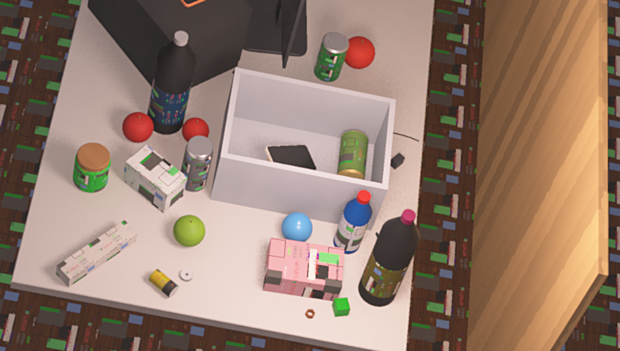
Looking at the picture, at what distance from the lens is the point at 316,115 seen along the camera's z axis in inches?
153.69

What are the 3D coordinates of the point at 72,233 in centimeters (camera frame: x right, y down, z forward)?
(-52.8, 12.9, 367.4)

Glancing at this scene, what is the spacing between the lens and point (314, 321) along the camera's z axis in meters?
3.66

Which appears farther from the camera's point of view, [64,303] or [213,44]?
[64,303]

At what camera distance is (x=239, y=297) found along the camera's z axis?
144.17 inches

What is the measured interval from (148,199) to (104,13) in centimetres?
51.8

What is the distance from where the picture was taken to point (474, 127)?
15.950 feet

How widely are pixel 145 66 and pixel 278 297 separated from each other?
0.67 m

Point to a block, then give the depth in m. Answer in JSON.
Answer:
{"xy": [397, 161], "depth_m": 3.930}

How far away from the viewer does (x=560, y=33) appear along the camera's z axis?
405.1 centimetres

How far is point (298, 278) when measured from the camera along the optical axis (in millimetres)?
3642

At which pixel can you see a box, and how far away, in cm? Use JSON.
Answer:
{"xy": [96, 253], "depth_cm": 361.3}

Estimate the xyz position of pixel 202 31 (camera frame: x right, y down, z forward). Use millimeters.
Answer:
(-248, -331, 3800)

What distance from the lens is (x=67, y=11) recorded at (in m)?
4.82

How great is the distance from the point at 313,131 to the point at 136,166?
1.548ft

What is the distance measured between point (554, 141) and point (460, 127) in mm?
973

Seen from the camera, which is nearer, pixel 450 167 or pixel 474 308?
pixel 474 308

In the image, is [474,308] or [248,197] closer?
[248,197]

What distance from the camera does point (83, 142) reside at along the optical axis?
12.537 feet
